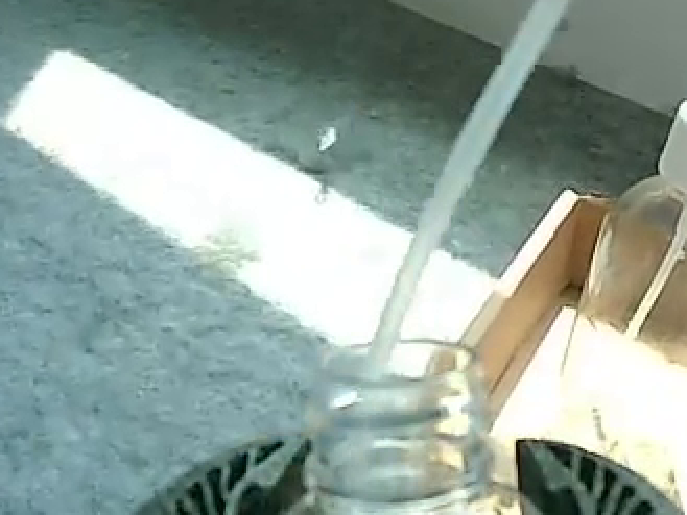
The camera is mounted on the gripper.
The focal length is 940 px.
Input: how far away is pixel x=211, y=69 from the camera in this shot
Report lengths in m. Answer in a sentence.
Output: Relative to the camera, pixel x=211, y=69 sits at a depth of 0.483 meters.
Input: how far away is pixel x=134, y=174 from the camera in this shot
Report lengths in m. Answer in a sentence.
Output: Relative to the camera, pixel x=134, y=174 sits at a depth of 0.402 meters.
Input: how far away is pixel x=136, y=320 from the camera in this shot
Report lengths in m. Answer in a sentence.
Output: Relative to the camera, pixel x=136, y=320 sits at a depth of 0.329 meters.
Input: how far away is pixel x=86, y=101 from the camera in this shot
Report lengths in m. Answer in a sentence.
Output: Relative to the camera, pixel x=86, y=101 sits at a depth of 0.447 meters.
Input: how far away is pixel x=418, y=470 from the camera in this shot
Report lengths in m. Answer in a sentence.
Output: Relative to the camera, pixel x=418, y=470 sits at a depth of 0.104 meters.
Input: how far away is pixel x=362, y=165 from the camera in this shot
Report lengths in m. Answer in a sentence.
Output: Relative to the camera, pixel x=362, y=165 sits at a depth of 0.420 meters.
